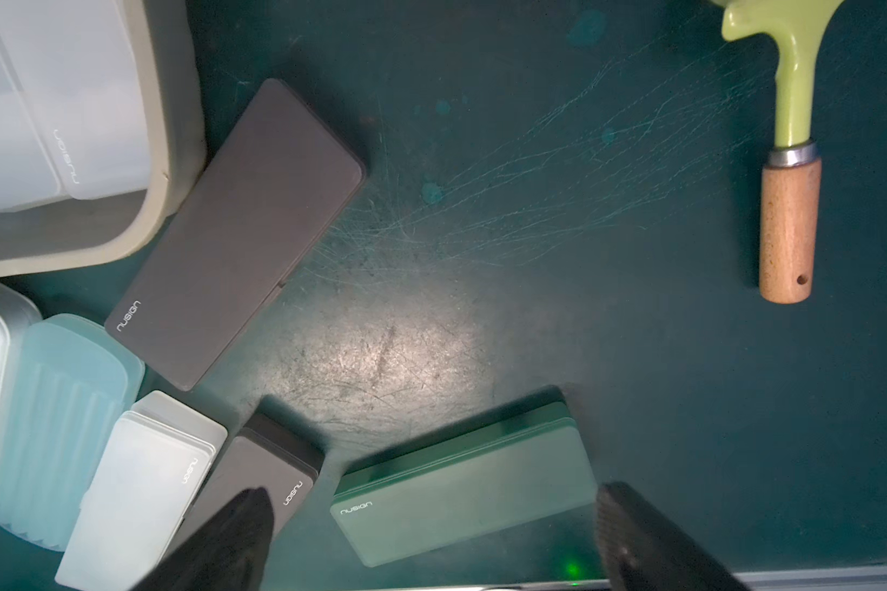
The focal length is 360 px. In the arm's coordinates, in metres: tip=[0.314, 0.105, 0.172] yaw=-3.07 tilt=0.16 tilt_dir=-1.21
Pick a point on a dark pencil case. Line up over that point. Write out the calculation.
Dark pencil case: at (240, 237)
Spot straight below the gripper: (439, 312)
Gap right in the image ≈ -0.119 m
Gap up in the image ≈ 0.050 m
Image right, in the arm's axes = (cos(yaw), sin(yaw)) = (cos(-3.07), sin(-3.07)) = (-0.997, -0.072)
Image up, in the arm's axes = (-sin(yaw), cos(yaw)) = (0.072, -0.997)
Move = gap right × image right + gap up × image up = -0.119 × (-0.997, -0.072) + 0.050 × (0.072, -0.997) = (0.122, -0.041) m
Goal = tip + move = (0.314, 0.105) + (0.122, -0.041) = (0.436, 0.064) m
Length of the move = √(0.122² + (-0.041)²) = 0.129 m
Lined up already (within 0.02 m)? 0.129 ≥ 0.02, so no
